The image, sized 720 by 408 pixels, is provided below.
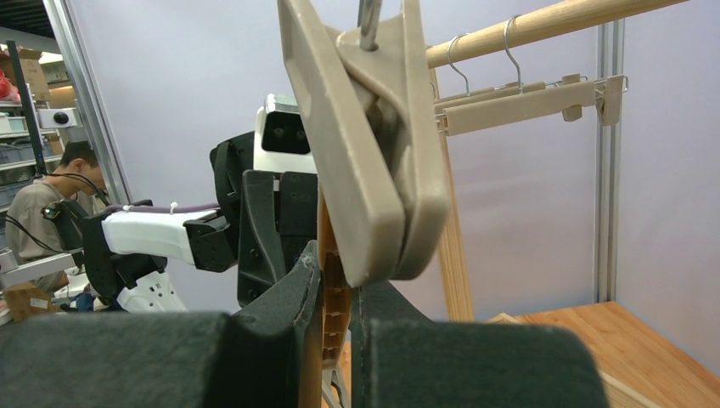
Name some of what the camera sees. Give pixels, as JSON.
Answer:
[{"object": "end clip", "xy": [383, 153]}]

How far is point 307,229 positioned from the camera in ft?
0.950

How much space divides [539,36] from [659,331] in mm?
676

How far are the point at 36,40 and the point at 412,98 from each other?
5387 mm

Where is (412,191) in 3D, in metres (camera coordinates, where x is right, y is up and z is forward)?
(0.009, 0.002, 0.062)

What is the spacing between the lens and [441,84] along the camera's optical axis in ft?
2.366

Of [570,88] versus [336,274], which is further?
[570,88]

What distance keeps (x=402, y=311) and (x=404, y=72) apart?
2.01 inches

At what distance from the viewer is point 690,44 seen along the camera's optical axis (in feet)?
1.805

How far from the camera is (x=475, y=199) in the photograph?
2.572 feet

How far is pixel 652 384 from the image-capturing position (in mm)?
590

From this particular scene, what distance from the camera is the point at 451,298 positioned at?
0.654m

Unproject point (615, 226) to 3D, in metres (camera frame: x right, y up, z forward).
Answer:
(0.555, -0.052, 0.776)

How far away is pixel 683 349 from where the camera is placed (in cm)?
64.6

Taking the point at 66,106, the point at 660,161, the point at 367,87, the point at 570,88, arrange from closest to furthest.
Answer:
1. the point at 367,87
2. the point at 570,88
3. the point at 660,161
4. the point at 66,106

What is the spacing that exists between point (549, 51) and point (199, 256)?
72.5 centimetres

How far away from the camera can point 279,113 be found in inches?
10.80
